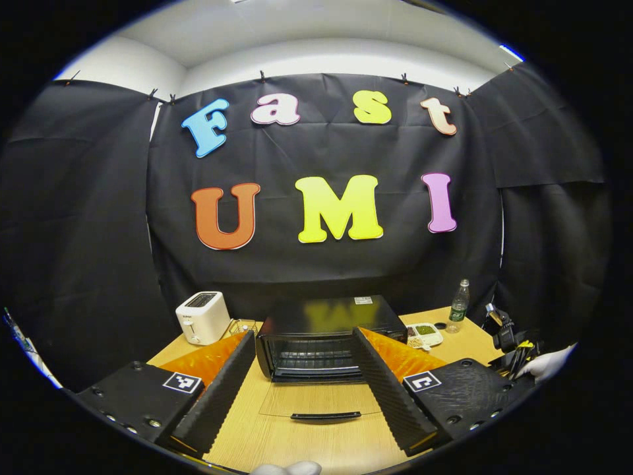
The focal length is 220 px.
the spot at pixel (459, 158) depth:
28.7 inches
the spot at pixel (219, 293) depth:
25.9 inches
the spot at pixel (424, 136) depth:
29.2 inches
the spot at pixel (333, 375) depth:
15.2 inches
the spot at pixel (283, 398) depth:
13.2 inches
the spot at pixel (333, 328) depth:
15.4 inches
